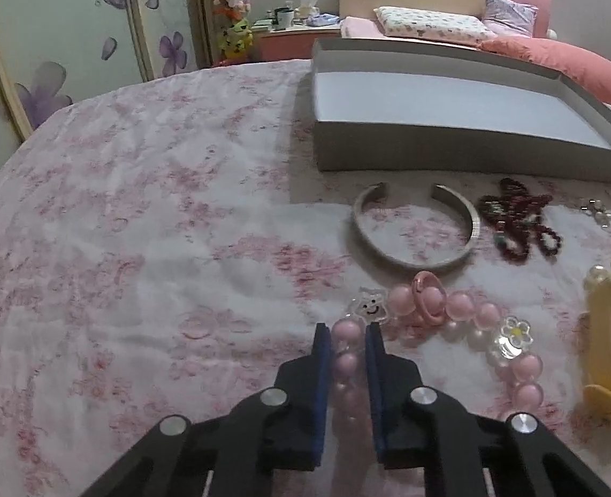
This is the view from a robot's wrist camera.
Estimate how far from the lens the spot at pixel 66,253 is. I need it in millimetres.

Roughly 177 mm from the viewpoint.

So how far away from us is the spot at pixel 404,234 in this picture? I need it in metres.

Roughly 0.165 m from the viewpoint.

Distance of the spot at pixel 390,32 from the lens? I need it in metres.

About 1.422 m.

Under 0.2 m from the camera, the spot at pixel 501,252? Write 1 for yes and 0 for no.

1

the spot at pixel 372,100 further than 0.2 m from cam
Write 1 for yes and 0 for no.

1

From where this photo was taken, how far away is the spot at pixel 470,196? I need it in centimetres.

It's 18.2 cm away.

